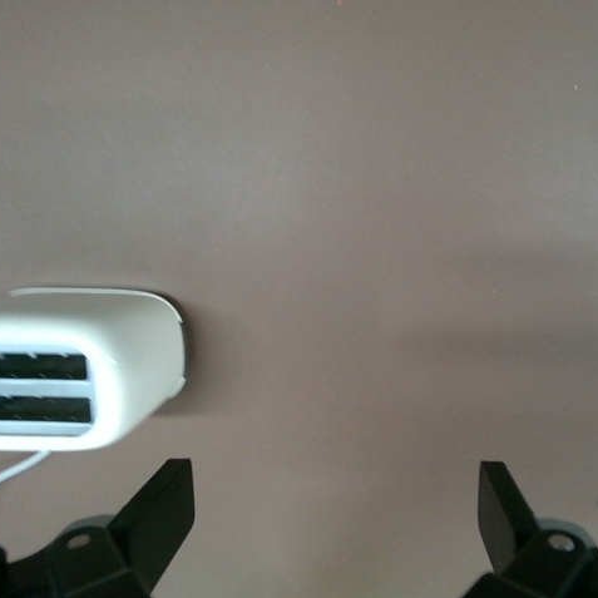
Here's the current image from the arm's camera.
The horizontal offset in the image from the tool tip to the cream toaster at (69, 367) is 276 millimetres left.
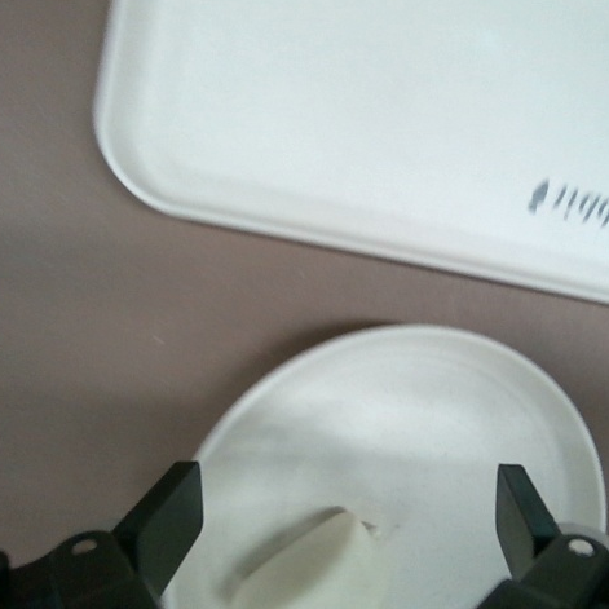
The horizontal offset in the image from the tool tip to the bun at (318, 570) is 17 millimetres left.
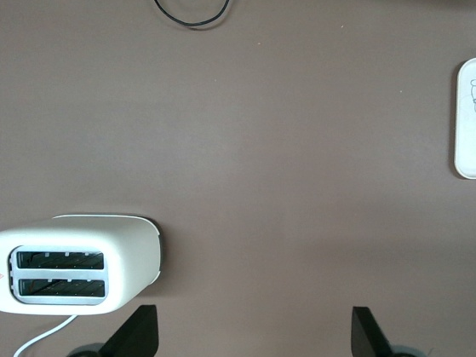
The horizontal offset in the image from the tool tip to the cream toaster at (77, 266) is 294 millimetres left.
